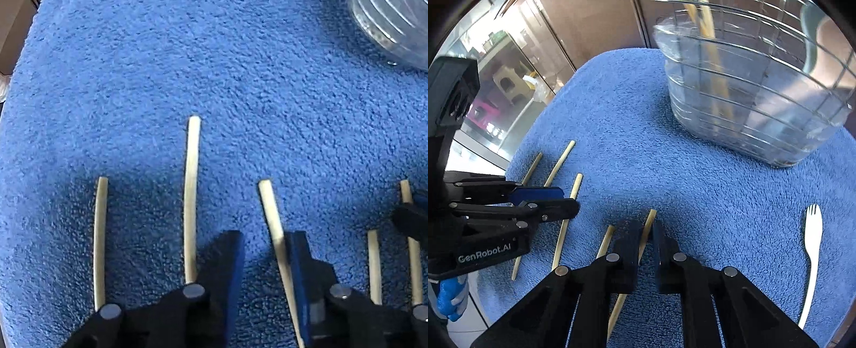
Need depth of the surface at (383, 92) from the camera.
a. 65mm
b. 135mm
Answer:
b
Estimate, in the real 3D scene, the distance from the blue towel at (227, 43) to the surface at (119, 51).
a. 111mm
b. 59mm
c. 207mm
Answer:
b
What's the 3D distance the surface at (122, 173) to the surface at (268, 145)?
a. 146mm
b. 72mm
c. 294mm
Answer:
b
From the viewpoint of this shot, is the blue towel at (227, 43) under 300mm away?
a. Yes
b. No
Answer:
a
what depth is the surface at (294, 152) at
a. 745mm
b. 417mm
c. 233mm
d. 130mm
Answer:
d
How far is the surface at (337, 13) located from the surface at (383, 92)?
a. 90mm
b. 59mm
c. 26mm
d. 39mm
Answer:
b
The surface at (268, 145): more than 100mm from the lens or not?
a. No
b. Yes
Answer:
b
distance from camera to the surface at (101, 200)?
a. 179mm
b. 124mm
Answer:
b
